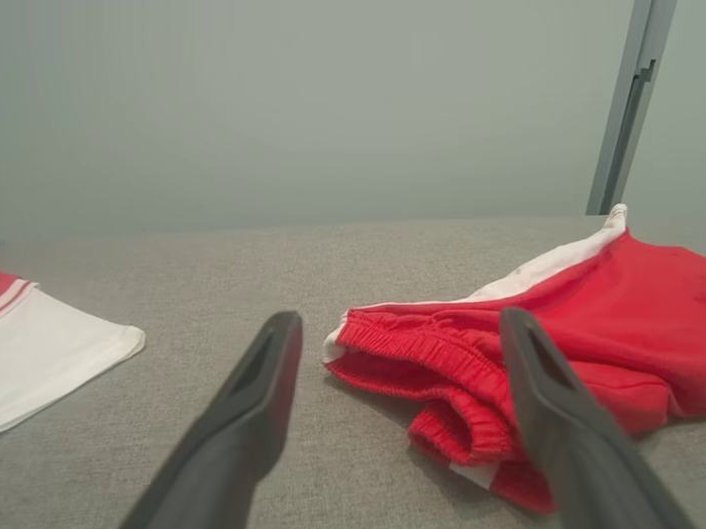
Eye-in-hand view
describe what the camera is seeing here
Two dark gripper fingers reach over a grey surface with a crumpled red and white garment on the right and part of a white and red cloth at the left edge.
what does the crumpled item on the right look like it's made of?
Soft fabric
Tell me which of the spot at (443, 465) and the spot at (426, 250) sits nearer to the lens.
spot at (443, 465)
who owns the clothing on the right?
The photo doesn't show who owns it.
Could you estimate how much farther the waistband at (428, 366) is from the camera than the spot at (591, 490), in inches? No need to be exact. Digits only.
6
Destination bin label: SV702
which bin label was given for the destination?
The destination bin label is SV702.
